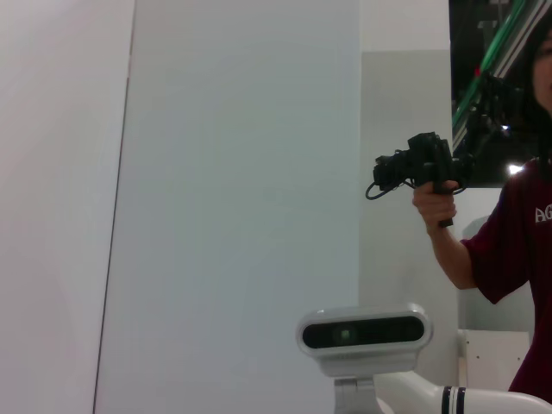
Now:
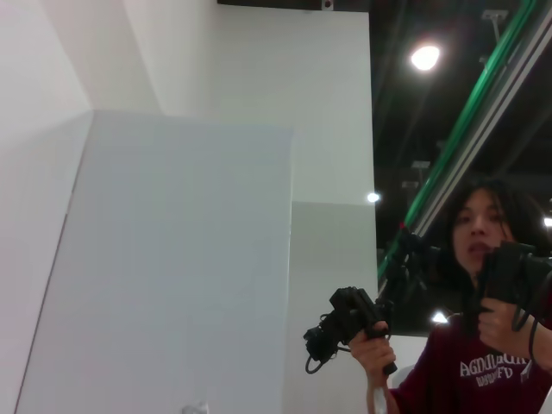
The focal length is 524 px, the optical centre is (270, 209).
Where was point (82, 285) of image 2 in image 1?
[153, 151]
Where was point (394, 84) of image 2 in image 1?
out of view
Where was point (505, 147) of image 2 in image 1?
out of view
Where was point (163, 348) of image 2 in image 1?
[238, 207]
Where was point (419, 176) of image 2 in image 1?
[498, 13]
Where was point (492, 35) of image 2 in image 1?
out of view
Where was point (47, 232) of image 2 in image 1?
[111, 98]
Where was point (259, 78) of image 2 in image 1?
out of view
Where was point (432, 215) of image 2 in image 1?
[512, 57]
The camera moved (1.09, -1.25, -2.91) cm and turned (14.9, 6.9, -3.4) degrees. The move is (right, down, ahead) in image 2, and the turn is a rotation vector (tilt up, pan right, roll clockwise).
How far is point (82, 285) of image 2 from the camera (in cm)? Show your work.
Same point in image 1: (153, 151)
Lens distortion: small
Without the rotation = (153, 151) rotated by (-14.9, -6.9, 3.4) degrees = (83, 279)
Shift in y = 279 - 285 = -6 px, too small to triangulate
Estimated depth: about 84.8 cm
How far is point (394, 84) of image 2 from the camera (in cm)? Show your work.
Same point in image 1: out of view, so can't triangulate
Estimated depth: about 421.8 cm
